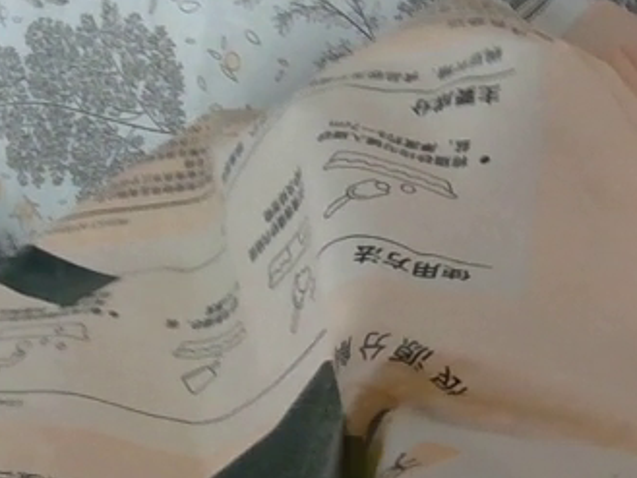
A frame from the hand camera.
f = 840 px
point (254, 341) vs point (150, 14) nearer: point (254, 341)
point (24, 446) depth from viewpoint (cm): 20.0
farther from viewpoint point (353, 444) vs point (122, 393): point (122, 393)
